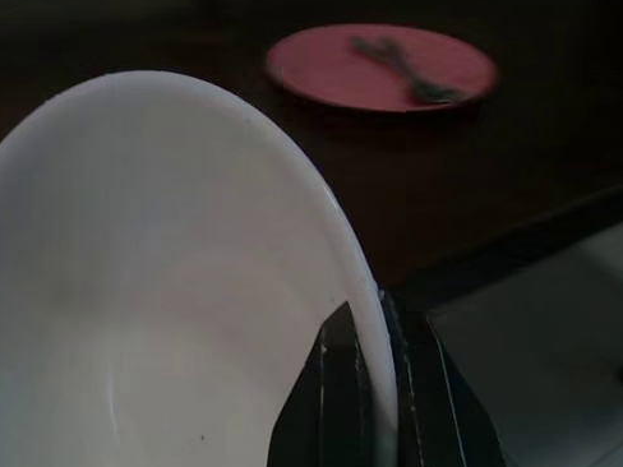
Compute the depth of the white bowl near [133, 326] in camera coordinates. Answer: 14.3cm.
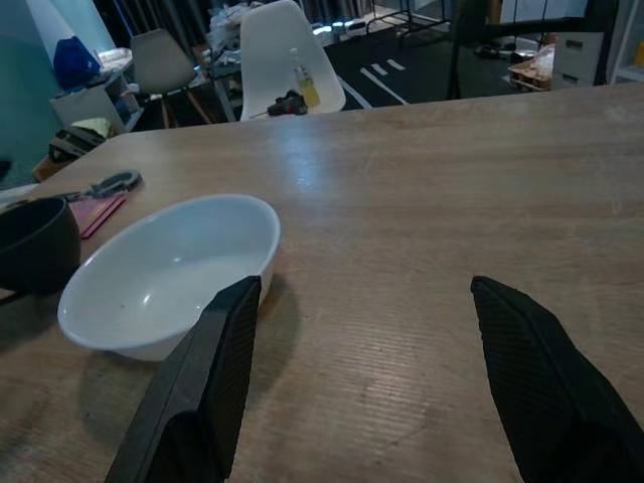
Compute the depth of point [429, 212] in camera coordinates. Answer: 36.0cm.
